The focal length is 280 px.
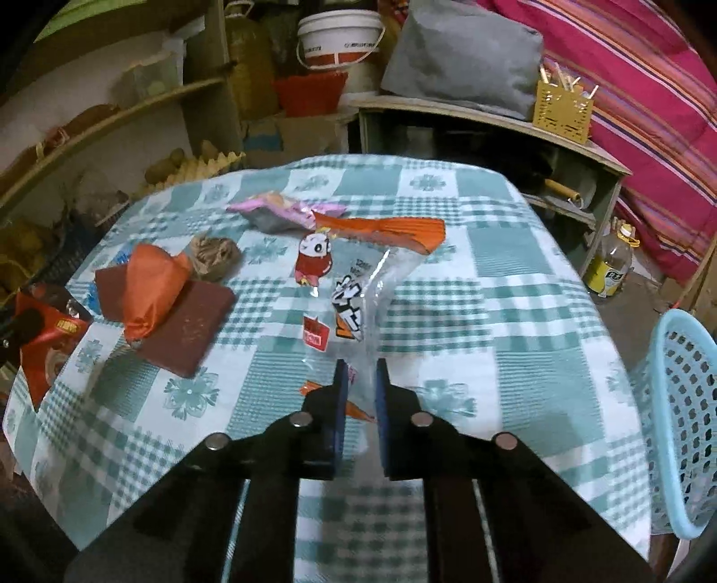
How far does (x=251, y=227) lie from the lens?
0.969 ft

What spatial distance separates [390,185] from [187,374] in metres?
0.319

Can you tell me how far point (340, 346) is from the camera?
13.5 cm

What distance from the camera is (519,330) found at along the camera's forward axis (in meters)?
0.177

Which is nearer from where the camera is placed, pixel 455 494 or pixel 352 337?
pixel 455 494

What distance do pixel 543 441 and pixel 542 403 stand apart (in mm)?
26

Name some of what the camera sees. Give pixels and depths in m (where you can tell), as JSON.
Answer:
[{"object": "orange wrapper", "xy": [394, 229], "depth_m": 0.130}, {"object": "clear printed wrapper", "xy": [358, 296]}, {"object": "white bucket", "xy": [340, 36]}, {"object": "grey cushion", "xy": [461, 58]}, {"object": "light blue perforated basket", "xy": [680, 413]}, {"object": "pink wrapper", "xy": [287, 211], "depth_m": 0.257}]

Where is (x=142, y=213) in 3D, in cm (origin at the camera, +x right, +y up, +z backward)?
(-40.5, 15.1, -38.1)

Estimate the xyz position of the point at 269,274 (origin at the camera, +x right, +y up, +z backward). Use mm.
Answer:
(-80, 18, -236)

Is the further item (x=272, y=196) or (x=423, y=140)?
(x=423, y=140)

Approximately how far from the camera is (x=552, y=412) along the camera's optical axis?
0.131m

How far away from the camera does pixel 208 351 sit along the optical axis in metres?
0.181

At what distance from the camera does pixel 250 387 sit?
0.528 feet

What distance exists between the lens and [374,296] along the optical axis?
0.416 feet

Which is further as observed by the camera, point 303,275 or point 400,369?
point 400,369

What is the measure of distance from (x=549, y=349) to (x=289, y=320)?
0.194 meters

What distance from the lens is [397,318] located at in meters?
0.195

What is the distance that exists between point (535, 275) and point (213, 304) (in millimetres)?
278
